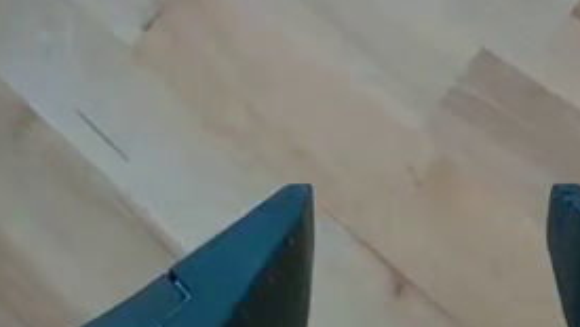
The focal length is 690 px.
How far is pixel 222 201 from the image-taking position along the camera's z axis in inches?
11.00

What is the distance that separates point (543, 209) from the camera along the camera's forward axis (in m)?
0.24

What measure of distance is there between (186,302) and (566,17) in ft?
0.75

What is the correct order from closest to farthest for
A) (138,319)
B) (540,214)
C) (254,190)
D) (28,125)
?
(138,319) < (540,214) < (254,190) < (28,125)

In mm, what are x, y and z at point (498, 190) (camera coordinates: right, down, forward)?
(77, 10, 250)

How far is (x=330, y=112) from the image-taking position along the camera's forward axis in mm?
275

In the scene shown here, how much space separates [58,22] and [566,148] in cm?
22.6

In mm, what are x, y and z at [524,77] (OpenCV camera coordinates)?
(90, -33, 255)

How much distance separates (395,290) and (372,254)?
0.051 feet

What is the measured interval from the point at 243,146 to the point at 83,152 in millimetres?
70

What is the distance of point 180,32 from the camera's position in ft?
0.99

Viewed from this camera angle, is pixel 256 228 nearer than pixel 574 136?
Yes

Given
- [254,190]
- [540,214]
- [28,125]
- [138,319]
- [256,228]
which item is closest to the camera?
[138,319]

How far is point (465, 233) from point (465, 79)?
0.06m

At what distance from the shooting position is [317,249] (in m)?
0.27

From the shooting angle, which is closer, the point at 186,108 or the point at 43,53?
the point at 186,108

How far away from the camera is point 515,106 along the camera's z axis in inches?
9.99

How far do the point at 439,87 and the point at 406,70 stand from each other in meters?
0.01

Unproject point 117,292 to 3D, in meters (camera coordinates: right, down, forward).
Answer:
(-0.066, 0.049, 0.284)

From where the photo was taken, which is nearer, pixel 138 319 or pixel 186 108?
pixel 138 319

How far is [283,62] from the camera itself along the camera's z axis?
285 millimetres

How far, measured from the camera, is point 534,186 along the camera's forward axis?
0.25m

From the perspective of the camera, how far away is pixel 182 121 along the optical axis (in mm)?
292
